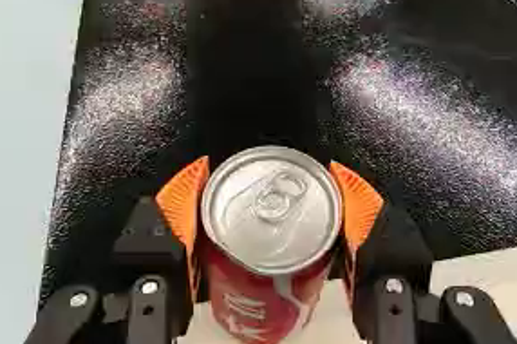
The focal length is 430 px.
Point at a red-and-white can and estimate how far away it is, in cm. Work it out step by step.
Location: (272, 207)
Endpoints: (206, 248), (331, 248)
Apparent span = 331 − 206 = 125 px
Real span ≈ 4.7 cm
Depth = focal length × real span / apparent span = 430 × 4.7 / 125 = 16.2 cm
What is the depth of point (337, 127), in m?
0.345
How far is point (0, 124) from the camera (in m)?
1.290
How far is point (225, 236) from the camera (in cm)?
16.3
